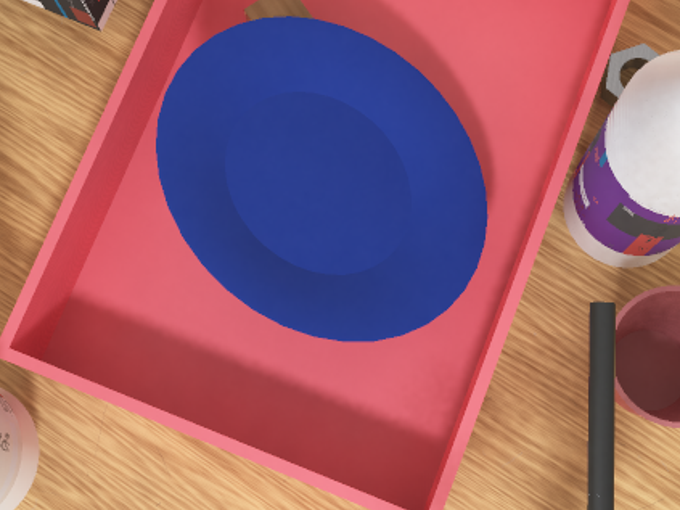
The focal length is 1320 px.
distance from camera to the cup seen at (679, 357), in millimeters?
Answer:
794 millimetres
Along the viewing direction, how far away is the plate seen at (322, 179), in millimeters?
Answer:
746 millimetres
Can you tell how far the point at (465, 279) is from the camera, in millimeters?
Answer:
744 millimetres
